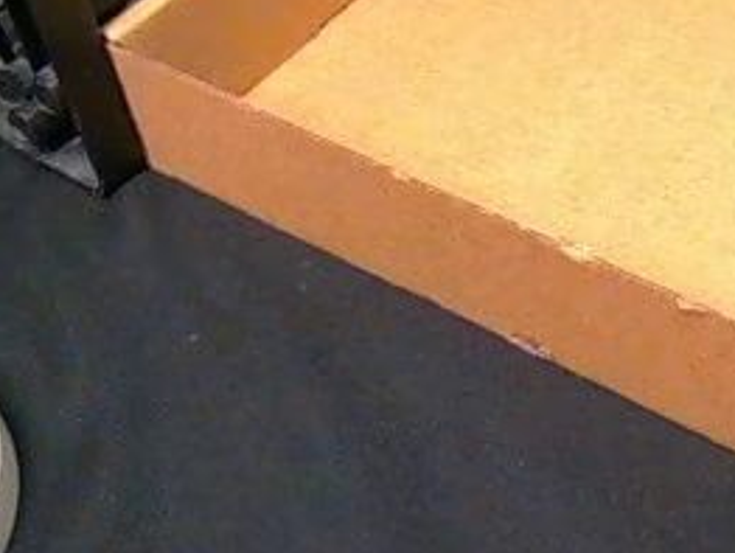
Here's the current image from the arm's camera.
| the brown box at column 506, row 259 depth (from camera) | 232 mm |
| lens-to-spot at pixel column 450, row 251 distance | 244 mm |
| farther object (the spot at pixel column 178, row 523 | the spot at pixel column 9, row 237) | the spot at pixel column 9, row 237 |
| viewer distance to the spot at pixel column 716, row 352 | 207 mm |
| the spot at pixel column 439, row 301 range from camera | 259 mm |
